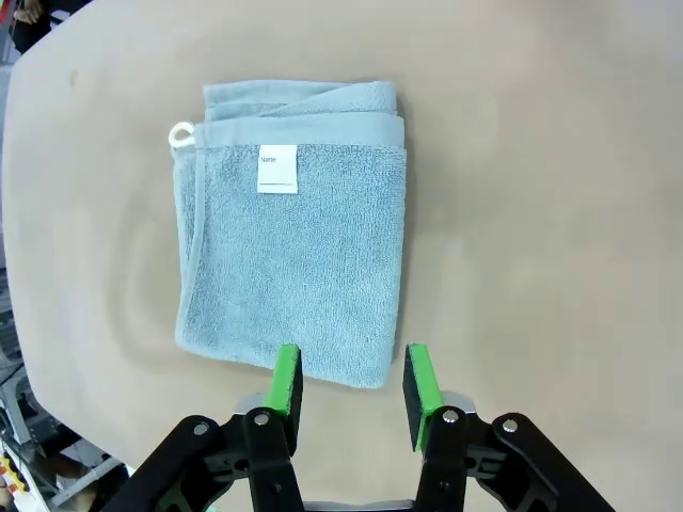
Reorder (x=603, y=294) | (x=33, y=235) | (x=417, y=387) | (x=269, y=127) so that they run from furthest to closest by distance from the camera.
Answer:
(x=33, y=235), (x=269, y=127), (x=603, y=294), (x=417, y=387)

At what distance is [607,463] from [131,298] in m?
0.45

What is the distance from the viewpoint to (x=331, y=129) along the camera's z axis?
0.746ft

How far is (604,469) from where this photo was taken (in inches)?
8.39

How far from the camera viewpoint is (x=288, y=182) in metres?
0.25

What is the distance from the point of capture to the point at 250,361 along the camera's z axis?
28.0cm

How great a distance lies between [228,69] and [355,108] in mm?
118

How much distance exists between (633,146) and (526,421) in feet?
0.61

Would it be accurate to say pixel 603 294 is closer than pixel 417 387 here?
No

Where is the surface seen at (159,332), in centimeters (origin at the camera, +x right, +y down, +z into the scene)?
(-17.6, 6.6, 33.8)

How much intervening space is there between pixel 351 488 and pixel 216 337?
172mm

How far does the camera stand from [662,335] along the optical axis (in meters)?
0.19

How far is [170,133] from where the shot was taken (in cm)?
28.0

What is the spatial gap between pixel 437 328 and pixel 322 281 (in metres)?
0.08

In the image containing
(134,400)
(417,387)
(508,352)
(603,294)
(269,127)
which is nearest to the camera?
(417,387)

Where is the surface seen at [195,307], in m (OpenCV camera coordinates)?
(-0.113, 0.034, 0.281)

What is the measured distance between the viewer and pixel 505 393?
234 millimetres

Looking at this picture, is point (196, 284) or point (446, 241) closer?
point (446, 241)

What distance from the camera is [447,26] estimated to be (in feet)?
0.67

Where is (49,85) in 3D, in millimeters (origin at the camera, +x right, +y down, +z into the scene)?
(-384, -232, 360)

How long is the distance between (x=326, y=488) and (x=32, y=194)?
0.52 meters

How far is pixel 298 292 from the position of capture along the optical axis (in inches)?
10.26

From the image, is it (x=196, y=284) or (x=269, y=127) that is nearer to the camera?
(x=269, y=127)
